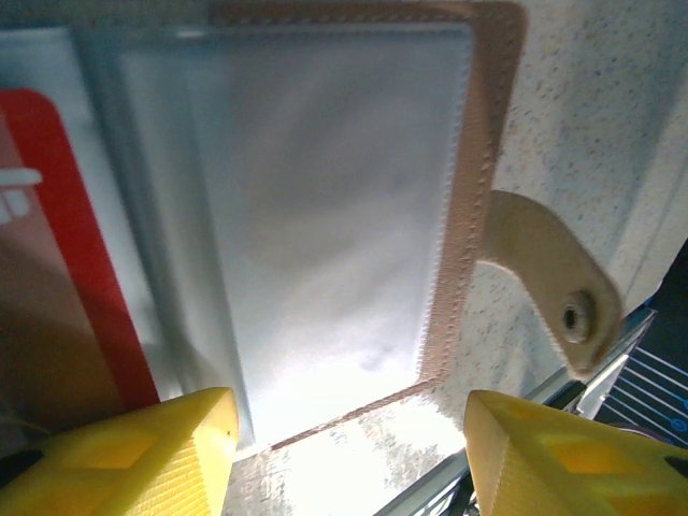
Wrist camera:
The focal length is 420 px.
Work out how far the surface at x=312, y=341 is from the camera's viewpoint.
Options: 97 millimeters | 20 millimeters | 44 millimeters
97 millimeters
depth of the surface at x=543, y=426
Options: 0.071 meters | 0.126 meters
0.071 meters
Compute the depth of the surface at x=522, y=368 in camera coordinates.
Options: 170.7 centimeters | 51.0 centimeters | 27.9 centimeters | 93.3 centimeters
27.9 centimeters
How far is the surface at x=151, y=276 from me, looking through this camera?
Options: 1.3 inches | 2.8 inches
2.8 inches
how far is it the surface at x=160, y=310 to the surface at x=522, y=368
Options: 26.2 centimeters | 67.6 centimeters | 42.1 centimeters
26.2 centimeters
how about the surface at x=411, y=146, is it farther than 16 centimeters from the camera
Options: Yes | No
No
